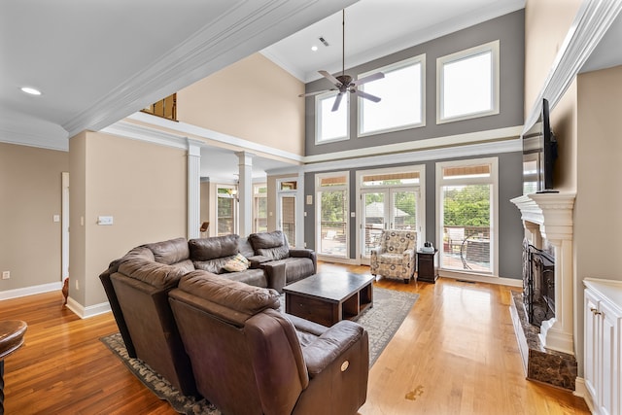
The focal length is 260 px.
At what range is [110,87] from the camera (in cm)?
243

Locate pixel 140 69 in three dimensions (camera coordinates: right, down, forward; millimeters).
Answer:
(-1372, -1110, 2105)

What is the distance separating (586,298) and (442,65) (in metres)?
5.09

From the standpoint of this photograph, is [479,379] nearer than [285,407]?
No

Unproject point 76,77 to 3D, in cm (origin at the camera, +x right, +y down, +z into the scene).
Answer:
(-203, -112, 226)

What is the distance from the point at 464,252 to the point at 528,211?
8.17 feet

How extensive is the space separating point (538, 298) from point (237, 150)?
5.15 metres

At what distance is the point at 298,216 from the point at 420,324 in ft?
15.4

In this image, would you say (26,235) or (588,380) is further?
(26,235)

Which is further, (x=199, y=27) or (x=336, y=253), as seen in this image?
(x=336, y=253)

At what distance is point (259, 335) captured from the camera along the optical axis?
3.62 feet

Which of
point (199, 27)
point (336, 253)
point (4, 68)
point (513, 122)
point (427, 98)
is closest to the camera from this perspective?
point (199, 27)

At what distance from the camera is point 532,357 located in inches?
84.4

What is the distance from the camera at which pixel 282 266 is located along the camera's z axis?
161 inches

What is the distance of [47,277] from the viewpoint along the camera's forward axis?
4.31 metres

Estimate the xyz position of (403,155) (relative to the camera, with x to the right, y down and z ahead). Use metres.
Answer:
(2.05, -1.14, 5.77)

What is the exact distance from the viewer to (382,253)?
524 centimetres

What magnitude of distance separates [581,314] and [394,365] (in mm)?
1502

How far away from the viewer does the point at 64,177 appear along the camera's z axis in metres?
4.48

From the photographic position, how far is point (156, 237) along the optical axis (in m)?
4.12

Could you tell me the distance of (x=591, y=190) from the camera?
76.8 inches

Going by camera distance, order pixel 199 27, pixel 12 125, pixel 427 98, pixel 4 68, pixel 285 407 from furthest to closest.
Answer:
pixel 427 98 → pixel 12 125 → pixel 4 68 → pixel 199 27 → pixel 285 407

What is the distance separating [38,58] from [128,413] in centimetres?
270
